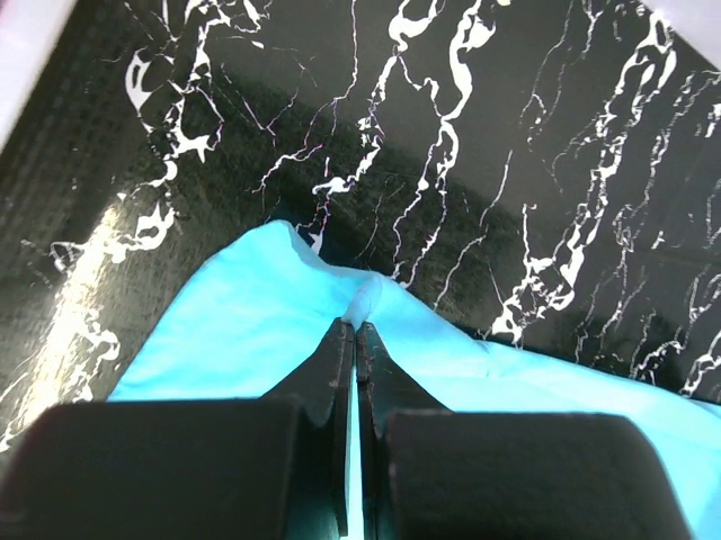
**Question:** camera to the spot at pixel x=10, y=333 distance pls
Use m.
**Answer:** Approx. 0.231 m.

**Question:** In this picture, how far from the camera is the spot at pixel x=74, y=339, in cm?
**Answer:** Approx. 24.1 cm.

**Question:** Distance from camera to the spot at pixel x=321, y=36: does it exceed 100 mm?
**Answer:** Yes.

